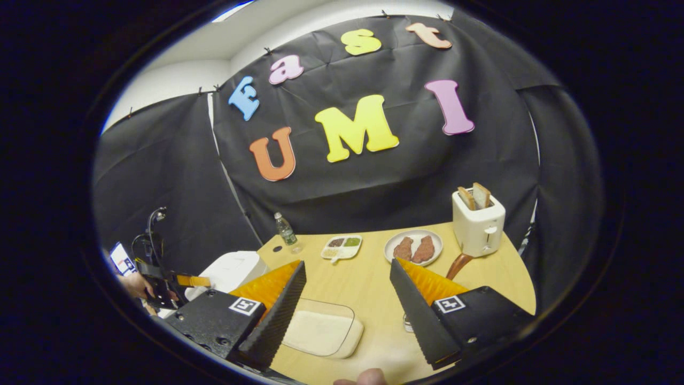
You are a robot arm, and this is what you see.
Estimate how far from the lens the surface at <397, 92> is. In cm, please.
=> Depth: 62.4 centimeters.
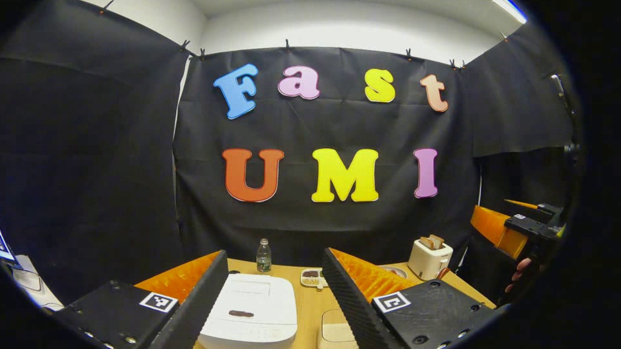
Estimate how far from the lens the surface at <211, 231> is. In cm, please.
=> Depth: 98.7 centimeters.
